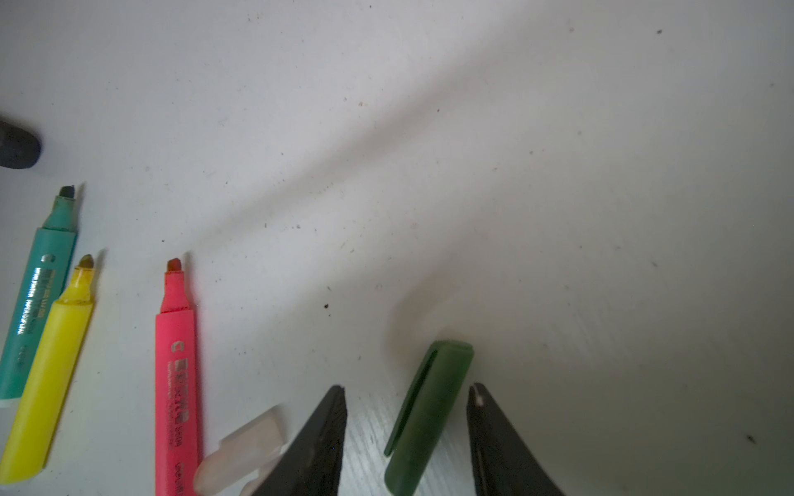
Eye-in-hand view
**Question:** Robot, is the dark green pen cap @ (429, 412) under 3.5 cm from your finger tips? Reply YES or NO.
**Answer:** YES

